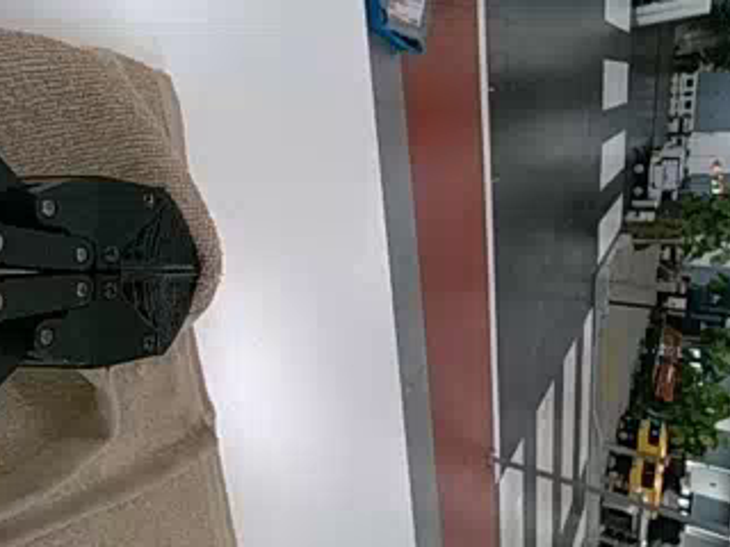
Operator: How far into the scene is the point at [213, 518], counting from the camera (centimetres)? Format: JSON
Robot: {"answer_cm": 28.9}
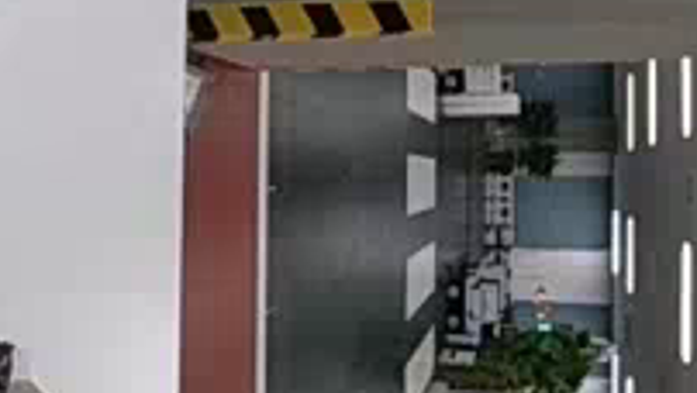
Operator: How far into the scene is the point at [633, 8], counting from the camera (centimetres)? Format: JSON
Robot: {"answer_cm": 187.9}
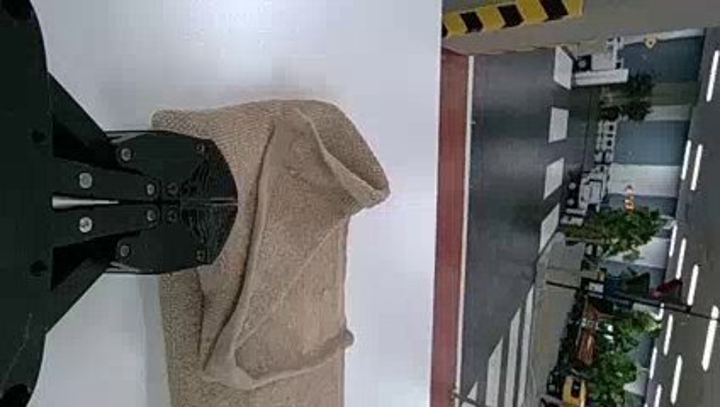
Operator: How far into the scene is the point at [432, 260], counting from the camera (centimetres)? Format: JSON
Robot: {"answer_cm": 51.8}
